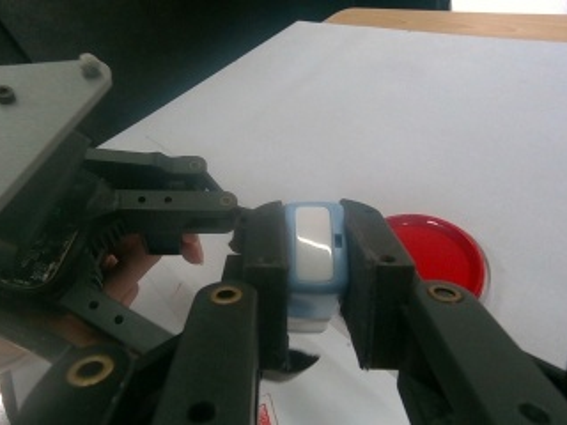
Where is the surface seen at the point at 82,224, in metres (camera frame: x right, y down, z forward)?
(-0.074, 0.004, 0.139)

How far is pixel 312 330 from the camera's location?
11.1 centimetres

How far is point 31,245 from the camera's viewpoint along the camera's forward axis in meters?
0.129

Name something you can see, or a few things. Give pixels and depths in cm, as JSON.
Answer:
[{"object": "stamp", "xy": [310, 254], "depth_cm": 8.9}]

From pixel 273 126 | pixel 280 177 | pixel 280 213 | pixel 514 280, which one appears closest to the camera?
pixel 280 213

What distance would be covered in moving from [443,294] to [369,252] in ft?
0.051

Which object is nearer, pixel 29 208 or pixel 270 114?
pixel 29 208

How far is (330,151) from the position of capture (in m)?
0.328

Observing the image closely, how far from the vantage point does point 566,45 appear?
0.337 metres

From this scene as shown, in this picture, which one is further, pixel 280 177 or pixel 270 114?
pixel 270 114

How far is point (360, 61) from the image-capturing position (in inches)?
16.91

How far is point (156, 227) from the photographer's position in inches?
6.18

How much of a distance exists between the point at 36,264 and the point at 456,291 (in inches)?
5.01

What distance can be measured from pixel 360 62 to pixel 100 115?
0.941 m

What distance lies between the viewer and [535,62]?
1.088 ft

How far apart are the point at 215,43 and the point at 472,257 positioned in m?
1.210

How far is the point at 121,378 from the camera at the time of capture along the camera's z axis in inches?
2.12

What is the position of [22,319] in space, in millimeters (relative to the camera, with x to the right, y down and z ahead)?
(-83, 34, 120)
